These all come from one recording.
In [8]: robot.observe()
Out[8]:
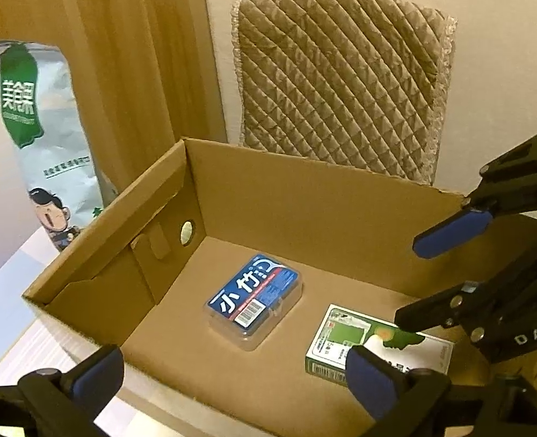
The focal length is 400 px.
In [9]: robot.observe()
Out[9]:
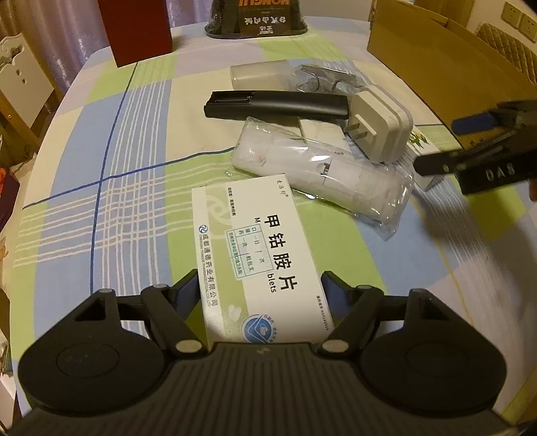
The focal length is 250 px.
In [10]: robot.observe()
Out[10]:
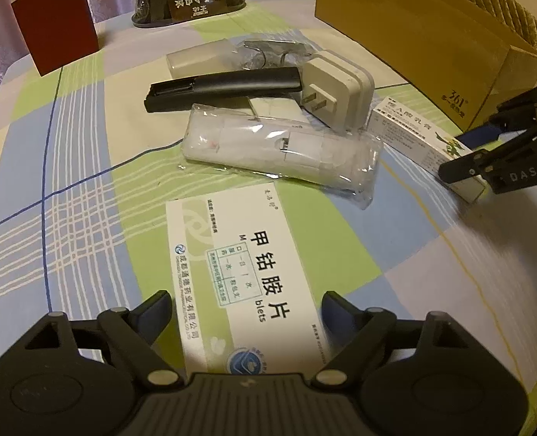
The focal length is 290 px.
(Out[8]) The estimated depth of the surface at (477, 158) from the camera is 29.4 in.
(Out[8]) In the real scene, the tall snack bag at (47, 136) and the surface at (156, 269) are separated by 6.4 in, point to point.
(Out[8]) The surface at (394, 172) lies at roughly 28.9 in from the camera.
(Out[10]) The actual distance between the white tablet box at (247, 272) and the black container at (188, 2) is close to 17.6 in.
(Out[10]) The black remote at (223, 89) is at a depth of 9.6 in.
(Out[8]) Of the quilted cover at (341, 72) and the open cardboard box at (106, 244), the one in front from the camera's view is the open cardboard box.
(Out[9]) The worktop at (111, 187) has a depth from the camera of 8.1 in.
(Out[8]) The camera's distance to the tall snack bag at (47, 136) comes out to 12.3 in.
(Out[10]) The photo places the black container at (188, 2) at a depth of 14.2 in.
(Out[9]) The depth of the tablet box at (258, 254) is 5.9 in.
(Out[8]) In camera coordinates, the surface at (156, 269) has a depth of 14.4 in.
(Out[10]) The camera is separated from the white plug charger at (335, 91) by 8.4 in.
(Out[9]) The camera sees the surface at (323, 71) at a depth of 9.0 in.
